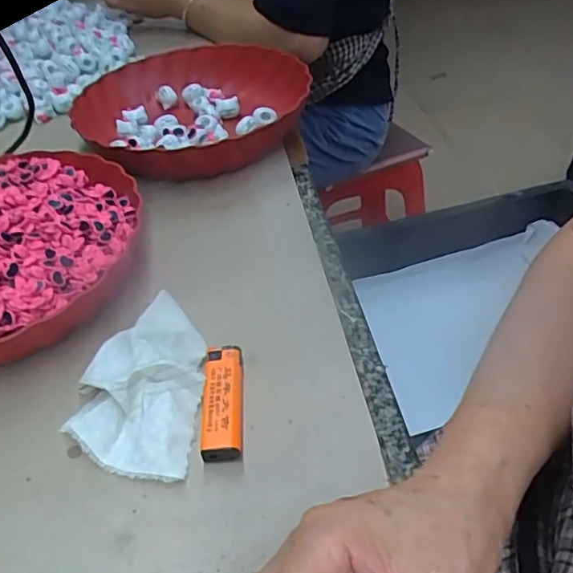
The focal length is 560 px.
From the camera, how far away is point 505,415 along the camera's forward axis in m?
0.267

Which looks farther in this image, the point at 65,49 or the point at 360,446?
the point at 65,49

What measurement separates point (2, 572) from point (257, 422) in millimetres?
155

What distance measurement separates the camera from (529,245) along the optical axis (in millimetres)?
790

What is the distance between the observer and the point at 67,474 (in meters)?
0.333

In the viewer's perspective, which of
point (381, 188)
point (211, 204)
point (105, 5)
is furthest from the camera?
point (381, 188)

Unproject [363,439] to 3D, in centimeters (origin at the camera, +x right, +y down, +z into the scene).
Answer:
(4.5, 9.0, 32.9)

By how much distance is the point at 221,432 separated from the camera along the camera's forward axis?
1.075 ft

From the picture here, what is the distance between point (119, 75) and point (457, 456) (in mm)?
633

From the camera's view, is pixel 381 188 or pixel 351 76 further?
pixel 381 188

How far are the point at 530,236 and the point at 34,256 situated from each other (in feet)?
2.139

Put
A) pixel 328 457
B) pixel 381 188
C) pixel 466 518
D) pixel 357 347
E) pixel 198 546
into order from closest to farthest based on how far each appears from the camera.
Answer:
pixel 466 518
pixel 198 546
pixel 328 457
pixel 357 347
pixel 381 188

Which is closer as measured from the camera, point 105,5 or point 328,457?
point 328,457

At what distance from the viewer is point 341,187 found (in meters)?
1.101

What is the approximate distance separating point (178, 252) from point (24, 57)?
0.469 m

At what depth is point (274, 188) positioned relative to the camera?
1.727 feet

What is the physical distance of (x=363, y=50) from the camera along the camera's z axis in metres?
0.941

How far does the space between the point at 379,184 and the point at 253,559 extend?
3.138 feet

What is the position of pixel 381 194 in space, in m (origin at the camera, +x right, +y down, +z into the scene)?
(0.202, -0.195, 1.194)

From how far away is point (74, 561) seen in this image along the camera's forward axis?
0.296 metres

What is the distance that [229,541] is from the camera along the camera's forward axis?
0.295 m

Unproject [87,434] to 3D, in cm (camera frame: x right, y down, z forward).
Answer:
(-12.0, 8.9, 33.9)

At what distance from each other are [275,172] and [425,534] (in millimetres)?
395
